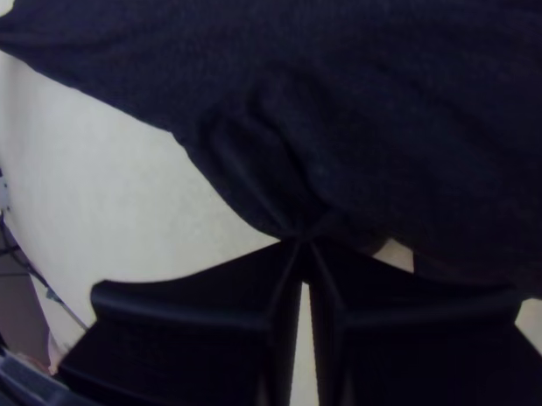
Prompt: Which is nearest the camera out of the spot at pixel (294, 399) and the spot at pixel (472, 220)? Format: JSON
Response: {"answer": "spot at pixel (472, 220)"}

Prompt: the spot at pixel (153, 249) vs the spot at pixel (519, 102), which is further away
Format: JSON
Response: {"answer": "spot at pixel (153, 249)"}

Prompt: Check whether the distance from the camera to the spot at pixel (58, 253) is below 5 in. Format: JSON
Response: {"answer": false}

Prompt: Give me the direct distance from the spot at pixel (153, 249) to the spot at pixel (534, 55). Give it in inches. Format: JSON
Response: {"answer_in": 9.3}

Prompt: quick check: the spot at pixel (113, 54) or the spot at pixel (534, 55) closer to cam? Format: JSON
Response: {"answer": "spot at pixel (534, 55)"}

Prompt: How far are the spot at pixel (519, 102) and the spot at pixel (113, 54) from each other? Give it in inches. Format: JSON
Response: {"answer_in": 8.7}

